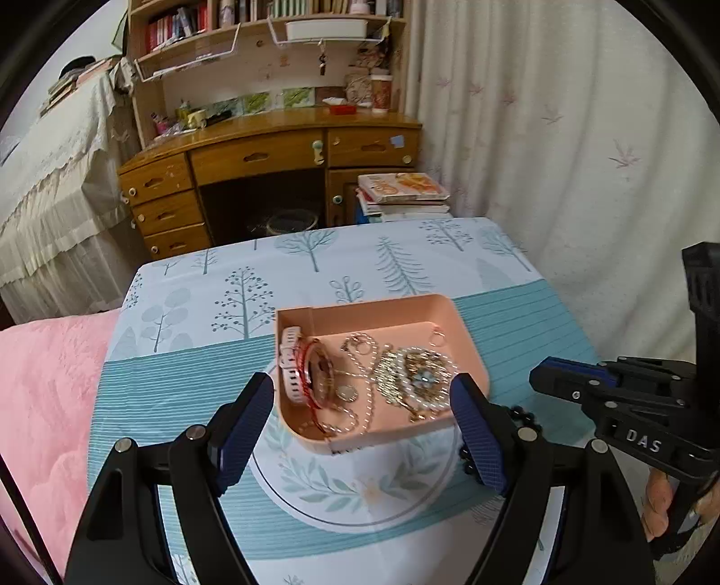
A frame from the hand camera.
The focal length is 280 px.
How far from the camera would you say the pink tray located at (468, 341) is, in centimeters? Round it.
around 24 cm

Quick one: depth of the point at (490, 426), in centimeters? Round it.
around 8 cm

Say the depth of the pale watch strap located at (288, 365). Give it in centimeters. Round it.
around 21 cm

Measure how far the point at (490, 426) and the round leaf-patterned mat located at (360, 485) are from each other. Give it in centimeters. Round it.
around 17 cm

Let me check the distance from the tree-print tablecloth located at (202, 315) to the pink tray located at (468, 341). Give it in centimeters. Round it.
around 31 cm

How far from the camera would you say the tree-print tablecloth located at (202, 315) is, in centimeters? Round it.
around 31 cm

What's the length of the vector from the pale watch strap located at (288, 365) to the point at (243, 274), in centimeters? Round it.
around 20 cm

